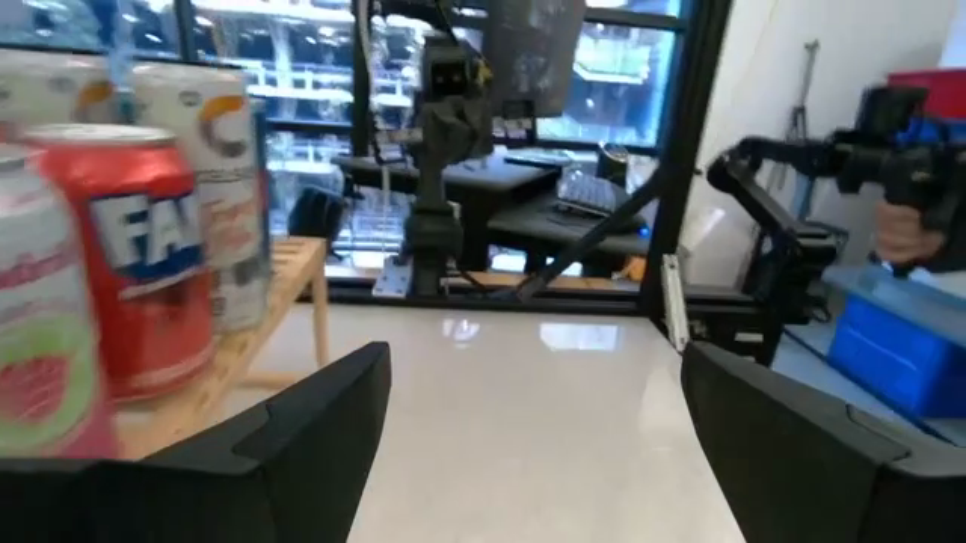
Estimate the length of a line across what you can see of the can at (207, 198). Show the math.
True span ≈ 14.8 cm
Edge pixels: (188, 65), (226, 331)
Span in pixels = sqrt((226 - 188)^2 + (331 - 65)^2) = 269 px
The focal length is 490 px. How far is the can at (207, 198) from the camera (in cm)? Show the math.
Distance = focal length * true span / span in pixels = 490 * 14.8 / 269 = 27.0 cm
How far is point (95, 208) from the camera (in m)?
0.193
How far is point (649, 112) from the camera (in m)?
3.657
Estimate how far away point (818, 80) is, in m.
3.324
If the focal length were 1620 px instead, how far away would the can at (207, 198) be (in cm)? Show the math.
Distance = focal length * true span / span in pixels = 1620 * 14.8 / 269 = 89.1 cm
